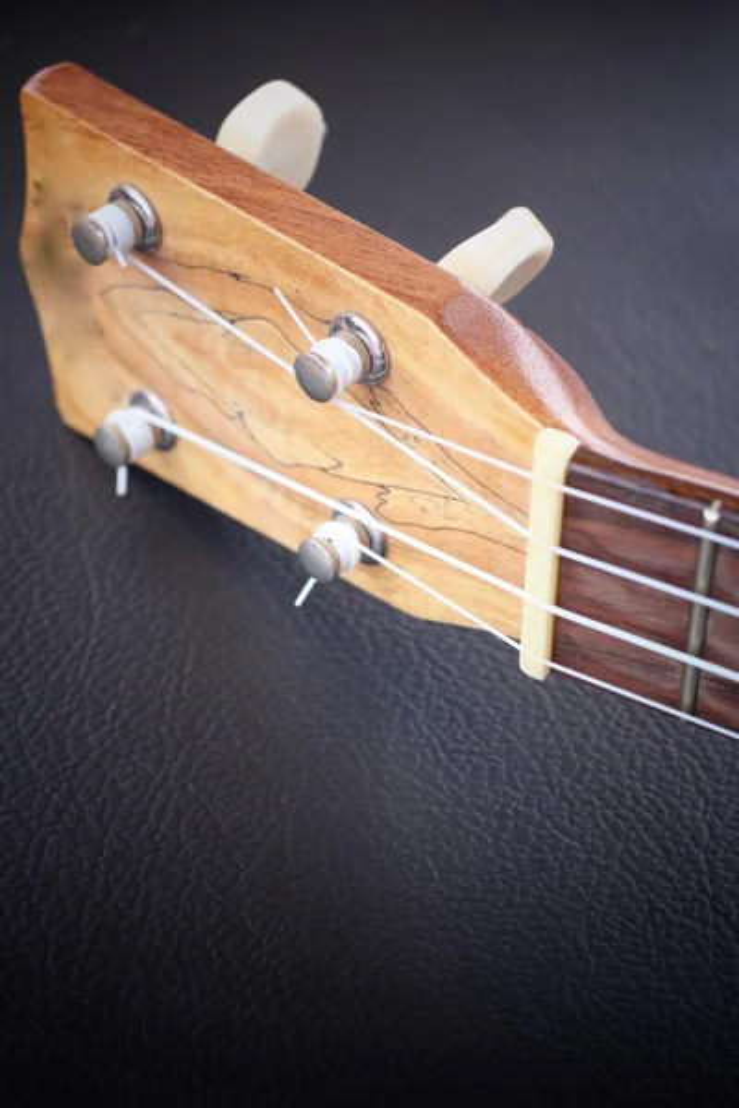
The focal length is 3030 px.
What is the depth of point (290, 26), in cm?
62.5
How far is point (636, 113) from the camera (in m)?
0.60
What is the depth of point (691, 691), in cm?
44.7
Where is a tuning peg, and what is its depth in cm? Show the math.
Position in the image: (503, 255)
Edges: (457, 276), (547, 233)
Size in the image = sqrt((547 - 457)^2 + (276 - 233)^2) = 100 px
Physical size ≈ 1.6 cm
Depth = focal length * physical size / size in the image = 3030 * 1.6 / 100 = 48.5 cm
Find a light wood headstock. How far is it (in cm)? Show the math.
Position in the image: (244, 386)
Edges: (28, 159), (555, 536)
Size in the image = sqrt((555 - 28)^2 + (536 - 159)^2) = 648 px
Physical size ≈ 10.2 cm
Depth = focal length * physical size / size in the image = 3030 * 10.2 / 648 = 47.7 cm
